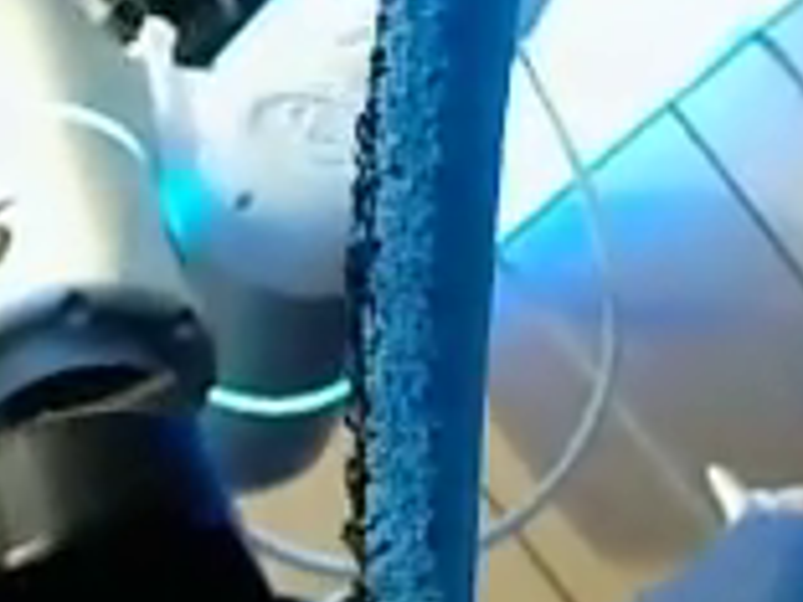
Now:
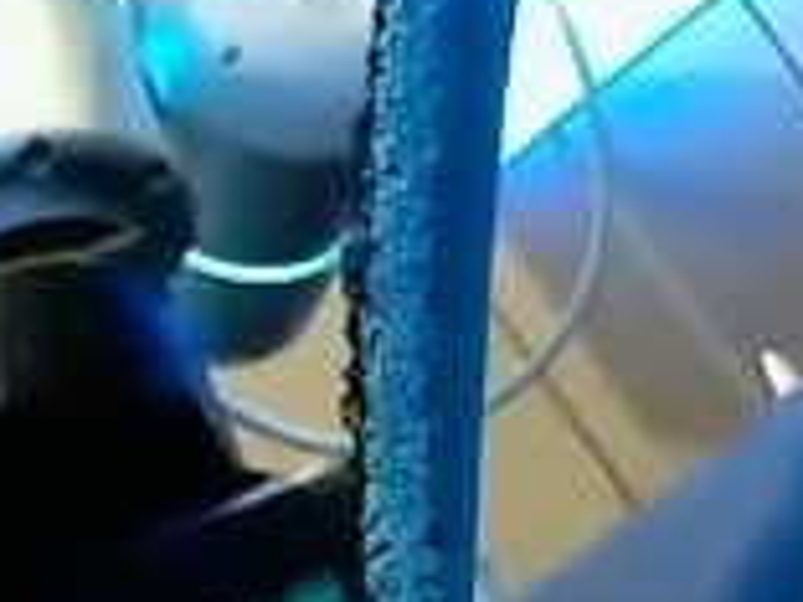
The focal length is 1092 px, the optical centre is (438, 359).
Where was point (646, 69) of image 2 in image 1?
[586, 189]
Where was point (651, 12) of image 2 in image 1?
[589, 134]
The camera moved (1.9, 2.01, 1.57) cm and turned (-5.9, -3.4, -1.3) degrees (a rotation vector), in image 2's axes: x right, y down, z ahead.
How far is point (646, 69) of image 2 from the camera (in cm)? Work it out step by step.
Same point in image 1: (586, 189)
Lens distortion: too large to triangulate
Estimated depth ≈ 207.4 cm
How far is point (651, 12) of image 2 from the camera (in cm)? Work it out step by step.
Same point in image 1: (589, 134)
Lens distortion: too large to triangulate
Estimated depth ≈ 176.6 cm
